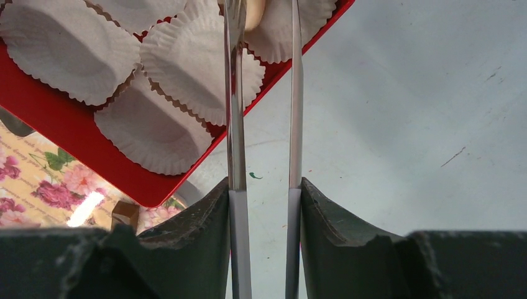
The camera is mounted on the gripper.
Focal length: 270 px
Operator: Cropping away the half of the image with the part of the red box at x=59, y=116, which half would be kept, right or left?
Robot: right
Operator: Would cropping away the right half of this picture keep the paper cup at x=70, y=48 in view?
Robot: yes
